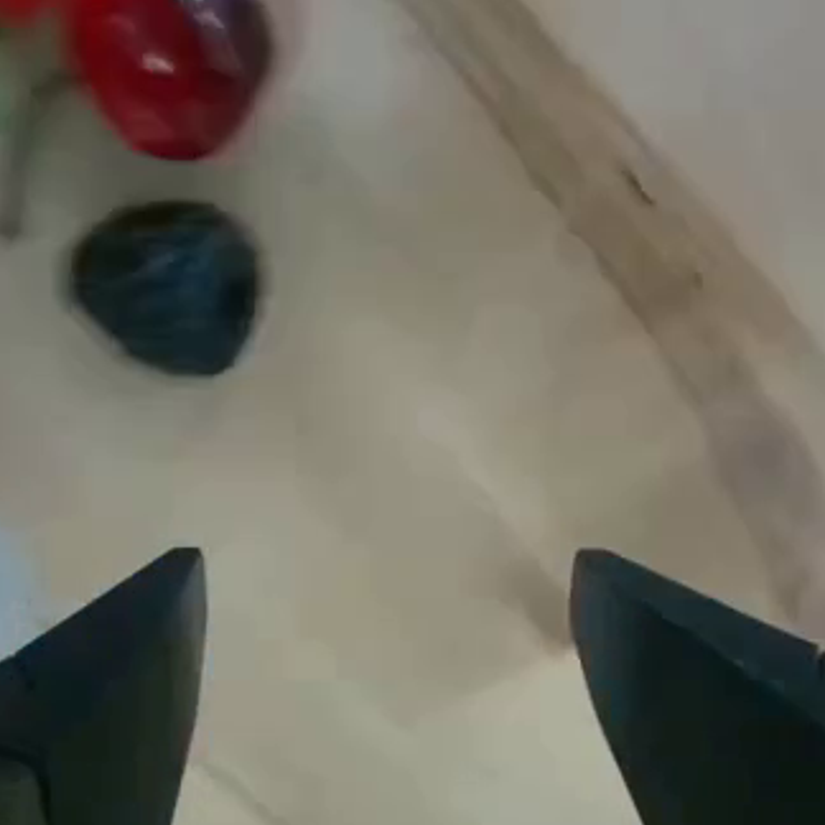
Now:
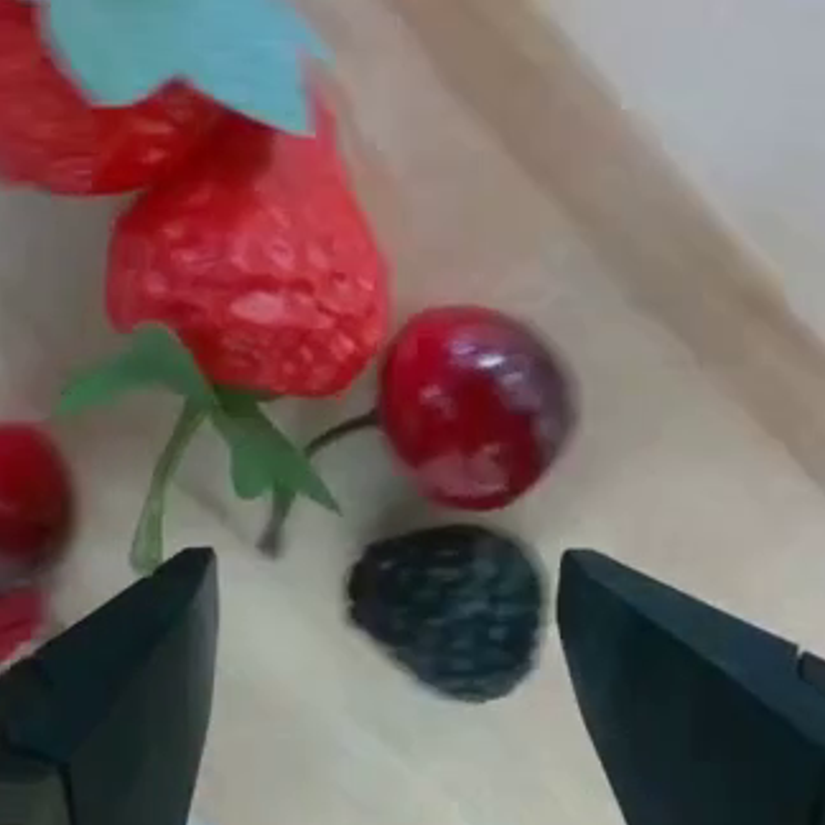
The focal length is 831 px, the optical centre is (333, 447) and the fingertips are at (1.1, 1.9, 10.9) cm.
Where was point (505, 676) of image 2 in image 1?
[222, 351]
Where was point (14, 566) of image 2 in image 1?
out of view
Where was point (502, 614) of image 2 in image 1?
[217, 285]
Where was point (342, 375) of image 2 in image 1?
out of view
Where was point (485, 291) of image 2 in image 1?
out of view
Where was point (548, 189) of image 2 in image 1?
out of view
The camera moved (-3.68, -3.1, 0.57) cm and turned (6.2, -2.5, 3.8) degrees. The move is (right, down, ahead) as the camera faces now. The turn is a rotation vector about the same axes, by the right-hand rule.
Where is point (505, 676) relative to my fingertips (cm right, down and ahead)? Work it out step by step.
Match in image 1: (222, 351)
Lens distortion: small
Without the rotation = (222, 351) rotated by (-6.2, 2.5, -3.8) degrees = (256, 448)
Shift in x = 256 - 505 = -249 px
Pixels from centre = 256 - 333 = -77 px
Depth = (focal length * move right - pixels from centre * move ahead) / shift = (831 * (-3.68) - (-77) * 0.57) / (-249) = (-3058.08 - (-43.89)) / (-249) = -3014.19 / (-249) = 12.1 cm
Right of the camera = (x - centre x) * depth / focal length = (505 - 333) * 12.1 / 831 = 2.5 cm
Down from the camera = (y - centre y) * depth / focal length = (676 - 447) * 12.1 / 831 = 3.3 cm
From the fingertips = (right, down, depth) - fingertips = (2.5, 3.3, 12.1) - (1.1, 1.9, 10.9) = (1.4, 1.4, 1.2) cm
Between the fingers? no
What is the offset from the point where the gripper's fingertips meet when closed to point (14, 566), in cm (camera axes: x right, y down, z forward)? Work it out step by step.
Match in image 1: out of view, so can't triangulate
Estimated depth ~ 11.0 cm
Right of the camera = (x - centre x) * depth / focal length = (14 - 333) * 11.0 / 831 = -4.2 cm
Down from the camera = (y - centre y) * depth / focal length = (566 - 447) * 11.0 / 831 = 1.6 cm
From the fingertips = (right, down, depth) - fingertips = (-4.2, 1.6, 11.0) - (1.1, 1.9, 10.9) = (-5.3, -0.3, 0.1) cm
Between the fingers? no
